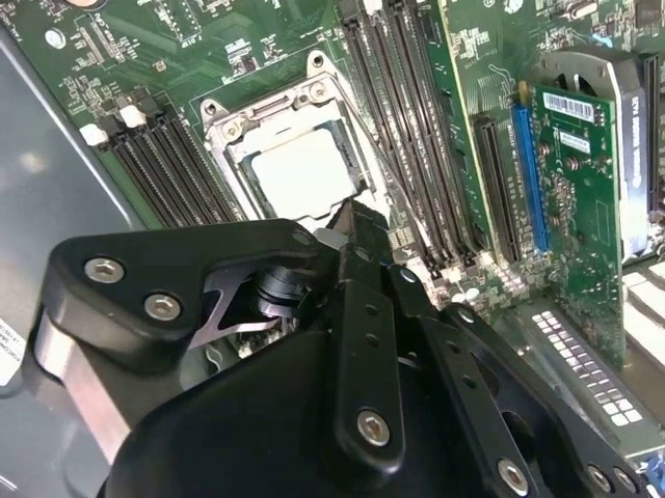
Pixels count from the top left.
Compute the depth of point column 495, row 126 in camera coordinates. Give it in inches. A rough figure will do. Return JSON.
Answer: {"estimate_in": 8}
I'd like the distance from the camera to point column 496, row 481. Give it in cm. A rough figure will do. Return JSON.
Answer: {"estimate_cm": 6}
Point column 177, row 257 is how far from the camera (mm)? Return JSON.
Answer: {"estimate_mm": 85}
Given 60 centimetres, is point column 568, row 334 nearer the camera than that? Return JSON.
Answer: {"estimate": true}
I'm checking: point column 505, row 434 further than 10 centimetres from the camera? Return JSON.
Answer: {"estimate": false}
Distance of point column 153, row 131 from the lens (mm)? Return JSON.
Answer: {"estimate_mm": 198}
